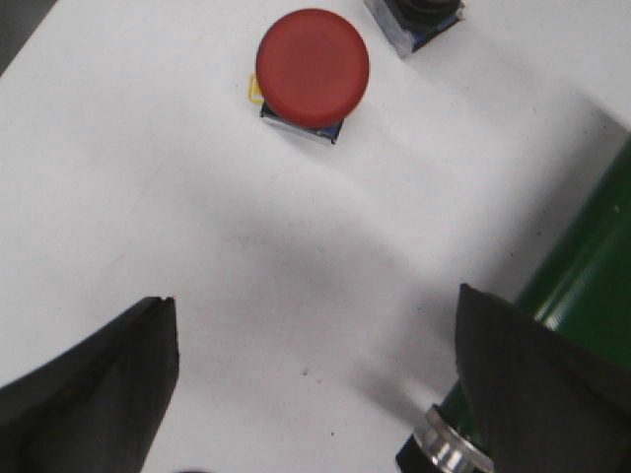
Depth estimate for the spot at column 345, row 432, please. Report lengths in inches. 9.5
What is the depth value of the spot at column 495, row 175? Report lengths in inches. 9.5
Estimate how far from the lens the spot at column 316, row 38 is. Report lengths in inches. 6.3
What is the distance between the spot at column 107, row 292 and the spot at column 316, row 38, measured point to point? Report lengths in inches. 6.2
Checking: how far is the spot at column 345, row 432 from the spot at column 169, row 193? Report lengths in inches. 5.8
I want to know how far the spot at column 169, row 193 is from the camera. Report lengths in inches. 9.2
